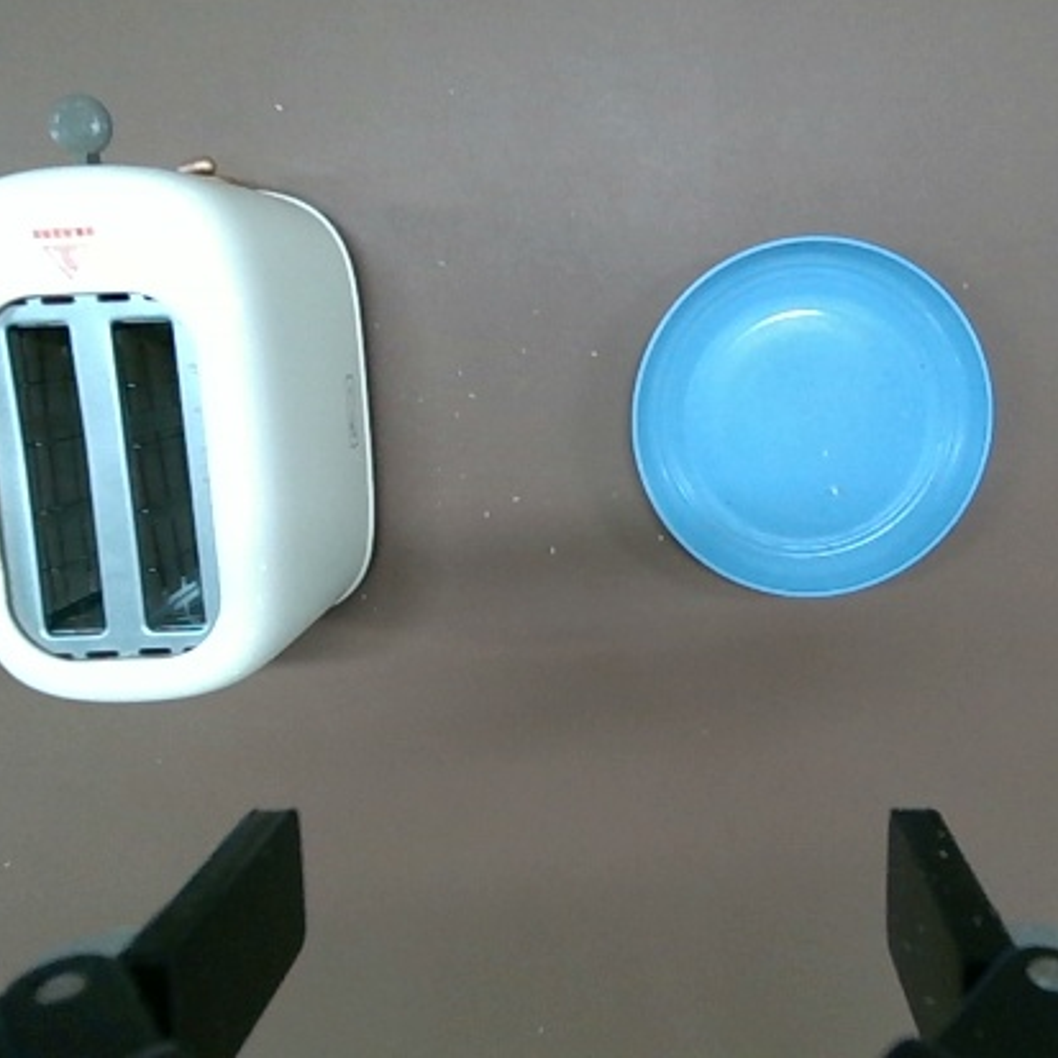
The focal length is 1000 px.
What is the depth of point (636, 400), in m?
0.540
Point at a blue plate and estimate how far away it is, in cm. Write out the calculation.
Location: (815, 403)
Edge pixels: (813, 236), (813, 595)
Apparent span = 595 − 236 = 359 px
Real span ≈ 19.9 cm
Depth = focal length × real span / apparent span = 1000 × 19.9 / 359 = 55.4 cm
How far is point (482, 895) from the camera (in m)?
0.605
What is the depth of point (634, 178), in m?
0.545
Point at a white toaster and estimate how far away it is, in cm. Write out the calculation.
Location: (149, 329)
Edge pixels: (149, 169), (157, 696)
Apparent span = √((157 − 149)² + (696 − 169)²) = 527 px
Real span ≈ 21.5 cm
Depth = focal length × real span / apparent span = 1000 × 21.5 / 527 = 40.8 cm
